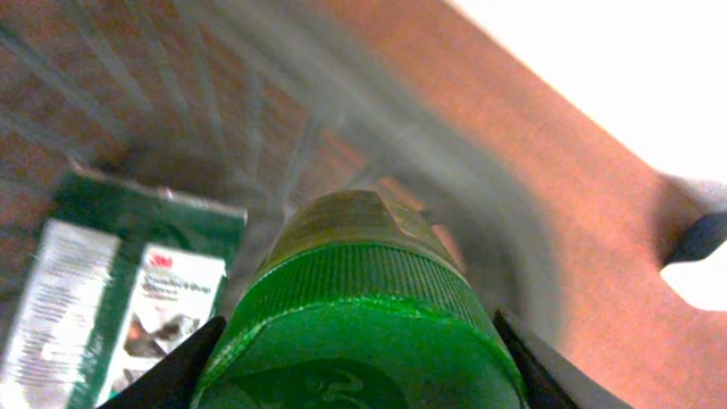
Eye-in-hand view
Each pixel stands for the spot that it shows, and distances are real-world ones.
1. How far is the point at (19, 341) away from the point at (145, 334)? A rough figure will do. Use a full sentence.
As the crow flies, the point at (19, 341) to the point at (145, 334) is 8 centimeters.
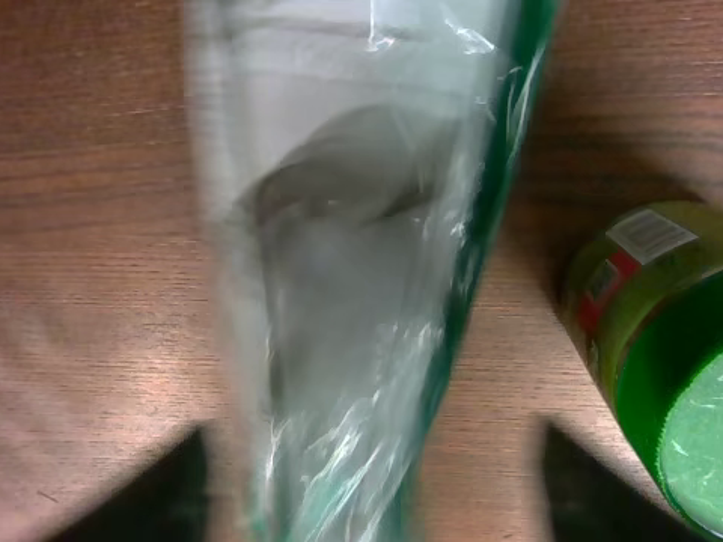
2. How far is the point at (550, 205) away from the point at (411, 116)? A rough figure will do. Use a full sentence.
As the crow flies, the point at (550, 205) to the point at (411, 116) is 6 centimeters.
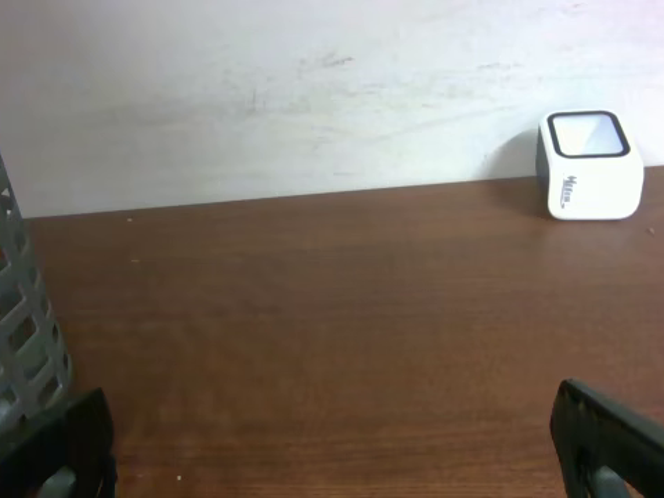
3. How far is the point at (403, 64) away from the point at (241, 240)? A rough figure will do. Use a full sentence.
As the crow flies, the point at (403, 64) to the point at (241, 240) is 29 centimeters.
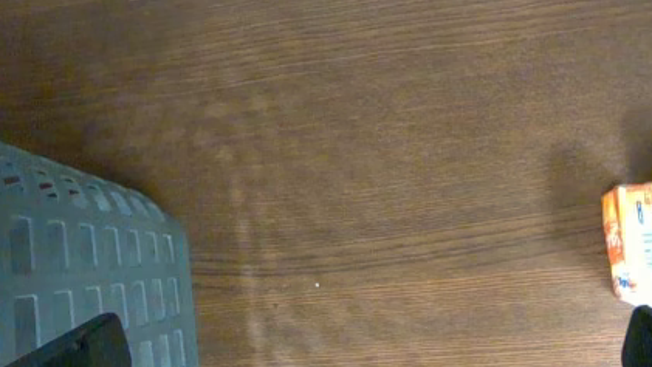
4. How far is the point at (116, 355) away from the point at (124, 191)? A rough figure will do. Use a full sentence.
As the crow flies, the point at (116, 355) to the point at (124, 191) is 28 centimeters.
